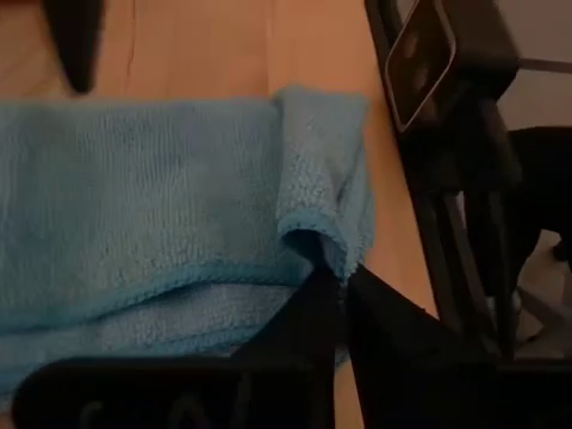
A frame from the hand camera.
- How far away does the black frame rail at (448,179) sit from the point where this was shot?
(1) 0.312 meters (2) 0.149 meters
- 2
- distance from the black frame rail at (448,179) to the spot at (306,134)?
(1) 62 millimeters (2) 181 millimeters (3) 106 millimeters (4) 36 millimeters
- 1
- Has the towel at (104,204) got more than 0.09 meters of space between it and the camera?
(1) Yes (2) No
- 1
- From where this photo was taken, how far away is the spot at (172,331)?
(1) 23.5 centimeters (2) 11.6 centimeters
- 2
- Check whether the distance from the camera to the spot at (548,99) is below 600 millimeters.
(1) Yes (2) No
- 2
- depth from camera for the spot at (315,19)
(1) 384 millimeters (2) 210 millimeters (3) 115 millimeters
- 2
